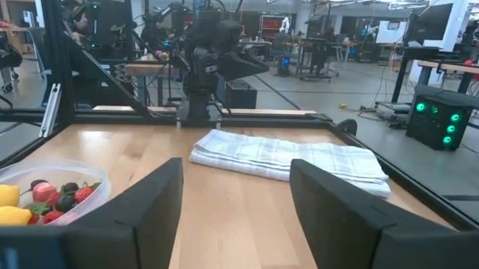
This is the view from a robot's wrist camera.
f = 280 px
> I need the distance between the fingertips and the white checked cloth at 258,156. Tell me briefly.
roughly 445 millimeters
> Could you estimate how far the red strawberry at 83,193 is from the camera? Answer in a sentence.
It's roughly 358 millimeters from the lens.
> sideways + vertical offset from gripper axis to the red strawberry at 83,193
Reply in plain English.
175 millimeters to the left and 146 millimeters down, then it's aligned.
